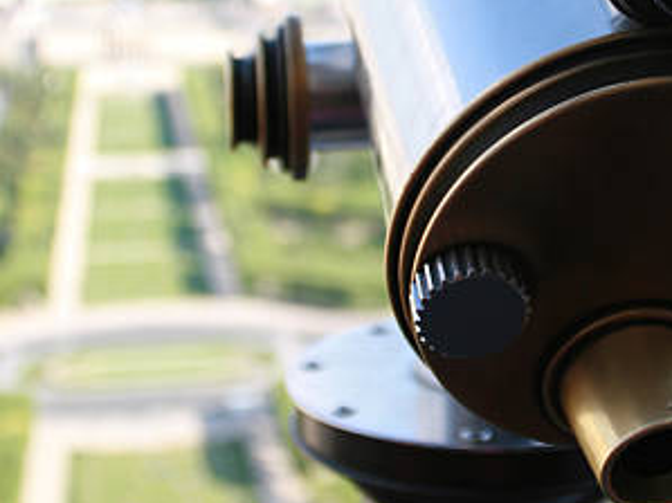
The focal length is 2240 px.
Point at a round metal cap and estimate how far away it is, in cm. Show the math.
Location: (468, 302)
Edges: (414, 328), (524, 277)
Size in the image = sqrt((524 - 414)**2 + (328 - 277)**2) = 121 px
Real size ~ 4.2 cm
Depth = focal length * real size / size in the image = 2240 * 4.2 / 121 = 77.8 cm
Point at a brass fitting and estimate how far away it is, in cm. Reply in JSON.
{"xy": [646, 416], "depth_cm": 75.8}
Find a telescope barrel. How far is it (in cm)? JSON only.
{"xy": [558, 72], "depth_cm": 76.1}
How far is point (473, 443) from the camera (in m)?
0.90
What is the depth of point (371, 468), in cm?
93.2
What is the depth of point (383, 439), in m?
0.92
